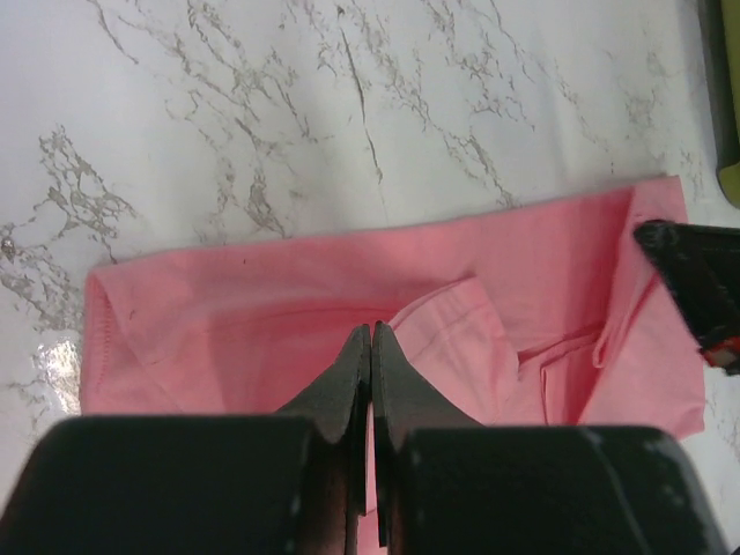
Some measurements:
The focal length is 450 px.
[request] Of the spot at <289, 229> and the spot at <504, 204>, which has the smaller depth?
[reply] The spot at <289, 229>
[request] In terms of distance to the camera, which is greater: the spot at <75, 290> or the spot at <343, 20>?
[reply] The spot at <343, 20>
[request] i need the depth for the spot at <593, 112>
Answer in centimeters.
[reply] 34.2 centimetres
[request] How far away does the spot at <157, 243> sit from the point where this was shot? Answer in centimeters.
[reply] 21.8 centimetres
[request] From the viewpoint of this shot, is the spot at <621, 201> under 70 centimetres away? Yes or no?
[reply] Yes
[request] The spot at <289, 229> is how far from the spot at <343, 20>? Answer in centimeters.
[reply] 12.4 centimetres
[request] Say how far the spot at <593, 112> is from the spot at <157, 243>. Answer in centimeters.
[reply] 31.8 centimetres
